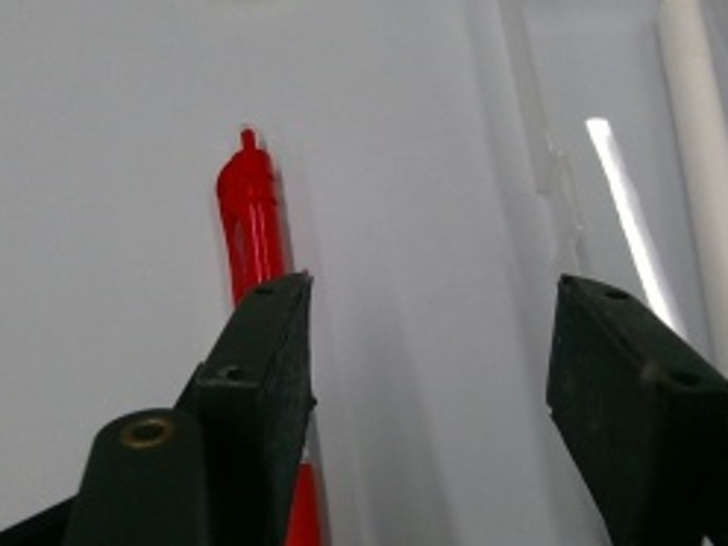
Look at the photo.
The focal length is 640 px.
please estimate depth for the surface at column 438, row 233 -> It's roughly 176 mm from the lens.
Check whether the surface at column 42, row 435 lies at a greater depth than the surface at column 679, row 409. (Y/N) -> Y
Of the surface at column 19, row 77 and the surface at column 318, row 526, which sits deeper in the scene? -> I'd go with the surface at column 19, row 77.
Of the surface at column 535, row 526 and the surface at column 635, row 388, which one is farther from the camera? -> The surface at column 535, row 526 is farther.
